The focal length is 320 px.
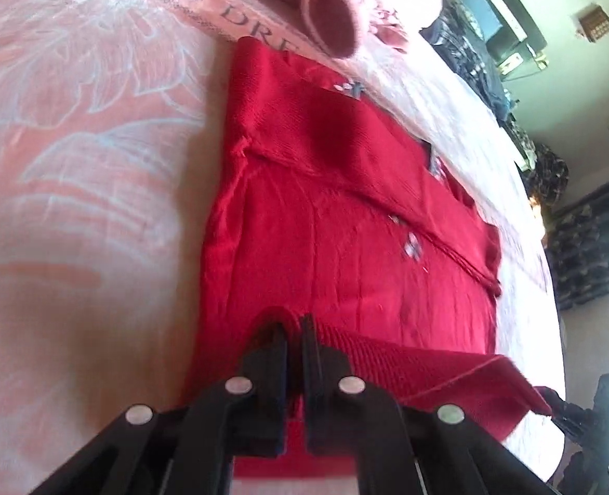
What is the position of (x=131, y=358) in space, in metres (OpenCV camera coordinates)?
(-0.087, 0.057, 0.138)

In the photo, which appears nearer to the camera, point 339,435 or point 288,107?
point 339,435

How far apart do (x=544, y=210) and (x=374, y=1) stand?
2.42 meters

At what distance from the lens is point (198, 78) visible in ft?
0.77

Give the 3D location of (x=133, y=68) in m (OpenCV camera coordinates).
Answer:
(-0.132, -0.140, 0.194)

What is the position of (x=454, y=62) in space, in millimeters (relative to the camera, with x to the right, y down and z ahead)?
(615, -746, 1032)

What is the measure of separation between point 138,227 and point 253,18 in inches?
12.32

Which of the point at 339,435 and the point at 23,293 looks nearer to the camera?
the point at 339,435

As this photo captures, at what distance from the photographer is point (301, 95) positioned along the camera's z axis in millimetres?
292

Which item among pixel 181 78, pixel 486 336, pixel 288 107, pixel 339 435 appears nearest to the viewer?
pixel 339 435

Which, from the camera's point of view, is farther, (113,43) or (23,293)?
(113,43)

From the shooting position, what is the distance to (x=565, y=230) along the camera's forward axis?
2.09 m

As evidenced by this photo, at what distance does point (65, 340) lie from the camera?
11.9 centimetres

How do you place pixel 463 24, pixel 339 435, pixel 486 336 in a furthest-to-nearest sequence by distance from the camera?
pixel 463 24
pixel 486 336
pixel 339 435

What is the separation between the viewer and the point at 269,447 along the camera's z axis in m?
0.07

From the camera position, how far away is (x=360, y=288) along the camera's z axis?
0.823ft

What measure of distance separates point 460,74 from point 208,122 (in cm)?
130.2

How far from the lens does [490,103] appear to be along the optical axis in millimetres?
1237

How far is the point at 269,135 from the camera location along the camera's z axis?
24.9cm

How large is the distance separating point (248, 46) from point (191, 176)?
0.549ft

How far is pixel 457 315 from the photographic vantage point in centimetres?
33.8

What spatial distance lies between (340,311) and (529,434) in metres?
0.52

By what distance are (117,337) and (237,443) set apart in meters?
0.10
